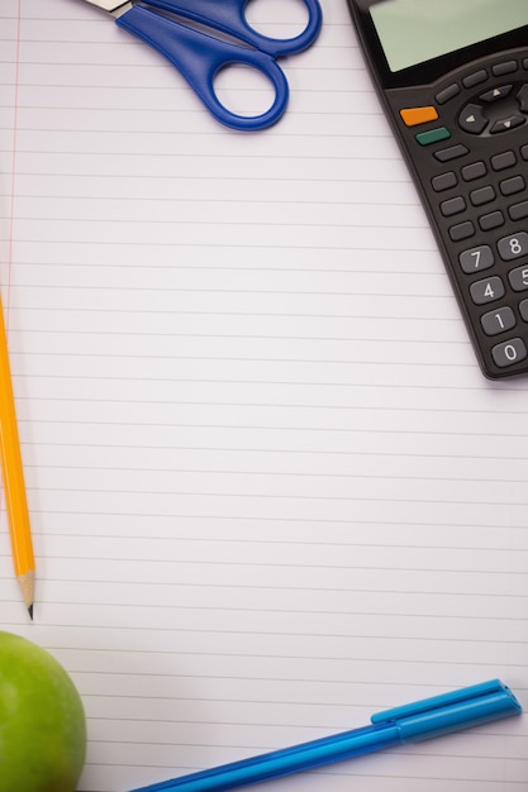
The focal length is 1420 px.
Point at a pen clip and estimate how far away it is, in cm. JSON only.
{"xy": [451, 711], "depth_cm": 44.3}
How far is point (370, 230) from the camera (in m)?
0.48
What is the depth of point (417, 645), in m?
0.46
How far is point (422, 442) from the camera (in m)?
0.47
